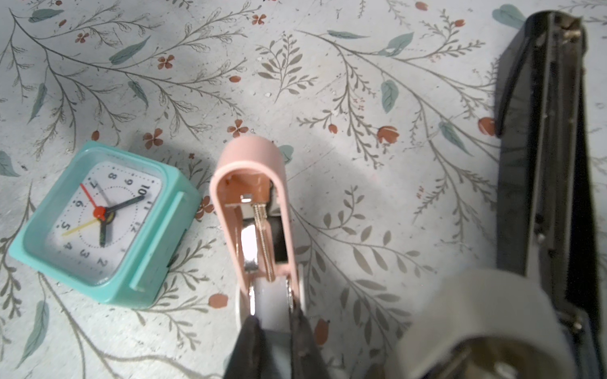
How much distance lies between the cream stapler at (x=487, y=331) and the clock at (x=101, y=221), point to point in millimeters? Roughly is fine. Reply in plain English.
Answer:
Straight line: 142 mm.
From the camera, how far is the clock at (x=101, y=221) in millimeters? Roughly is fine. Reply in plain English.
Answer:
Roughly 116 mm from the viewpoint.
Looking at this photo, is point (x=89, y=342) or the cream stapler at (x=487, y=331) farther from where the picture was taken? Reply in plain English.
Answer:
Point (x=89, y=342) is more distant.
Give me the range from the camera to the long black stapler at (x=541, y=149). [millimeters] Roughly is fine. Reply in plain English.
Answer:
About 123 mm.
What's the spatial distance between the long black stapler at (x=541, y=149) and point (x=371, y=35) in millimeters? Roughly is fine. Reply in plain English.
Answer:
They're about 117 mm apart.
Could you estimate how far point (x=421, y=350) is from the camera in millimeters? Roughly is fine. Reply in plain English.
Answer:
I'd say 77 mm.
